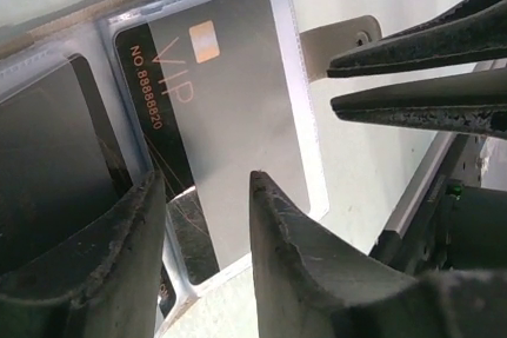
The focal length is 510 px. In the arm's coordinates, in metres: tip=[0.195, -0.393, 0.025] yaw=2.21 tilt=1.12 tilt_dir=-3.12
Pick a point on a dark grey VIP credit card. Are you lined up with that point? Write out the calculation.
Dark grey VIP credit card: pixel (239, 90)
Going straight down, the gripper lands at: (188, 179)
Error right in the picture ~ 0.019 m
Error up in the picture ~ 0.027 m
Picture right, in the arm's axes = (cos(yaw), sin(yaw)) = (cos(2.21), sin(2.21)) = (-0.597, 0.803)
Picture up, in the arm's axes = (-sin(yaw), cos(yaw)) = (-0.803, -0.597)
Move = error right * picture right + error up * picture up = 0.019 * (-0.597, 0.803) + 0.027 * (-0.803, -0.597) = (-0.033, -0.001) m
New position = tip + move = (0.195, -0.393) + (-0.033, -0.001) = (0.162, -0.394) m
Distance to move = sqrt((-0.033)**2 + (-0.001)**2) = 0.033 m
Lined up (within 0.02 m)? 0.033 >= 0.02, so no
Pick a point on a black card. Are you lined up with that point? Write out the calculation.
Black card: pixel (4, 162)
Going straight down, the gripper lands at: (188, 179)
Error right in the picture ~ -0.057 m
Error up in the picture ~ 0.012 m
Picture right, in the arm's axes = (cos(yaw), sin(yaw)) = (cos(2.21), sin(2.21)) = (-0.597, 0.803)
Picture up, in the arm's axes = (-sin(yaw), cos(yaw)) = (-0.803, -0.597)
Move = error right * picture right + error up * picture up = -0.057 * (-0.597, 0.803) + 0.012 * (-0.803, -0.597) = (0.024, -0.053) m
New position = tip + move = (0.195, -0.393) + (0.024, -0.053) = (0.219, -0.446) m
Distance to move = sqrt(0.024**2 + (-0.053)**2) = 0.058 m
Lined up (within 0.02 m)? 0.058 >= 0.02, so no
